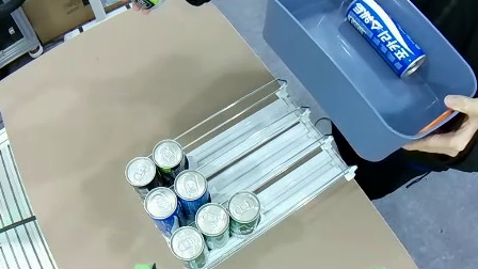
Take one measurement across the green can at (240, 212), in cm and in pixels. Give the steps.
True size ≈ 4.5 cm
Edge pixels: (229, 212), (259, 212)
Size in the image = 259 - 229 = 30 px
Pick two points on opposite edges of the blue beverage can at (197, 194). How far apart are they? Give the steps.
True size ≈ 4.8 cm
Edge pixels: (178, 200), (208, 191)
Size in the image = √((208 - 178)² + (200 - 191)²) = 31 px
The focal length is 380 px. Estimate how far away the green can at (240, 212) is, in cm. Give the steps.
Depth = focal length × true size / size in the image = 380 × 4.5 / 30 = 57.0 cm
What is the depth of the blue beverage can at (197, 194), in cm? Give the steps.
Depth = focal length × true size / size in the image = 380 × 4.8 / 31 = 58.8 cm
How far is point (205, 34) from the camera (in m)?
0.87
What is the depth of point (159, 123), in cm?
78.4
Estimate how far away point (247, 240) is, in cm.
70.0
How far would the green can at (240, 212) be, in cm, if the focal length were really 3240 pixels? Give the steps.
Depth = focal length × true size / size in the image = 3240 × 4.5 / 30 = 486.0 cm
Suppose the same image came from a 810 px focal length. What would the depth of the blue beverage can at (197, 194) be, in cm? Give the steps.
Depth = focal length × true size / size in the image = 810 × 4.8 / 31 = 125.4 cm
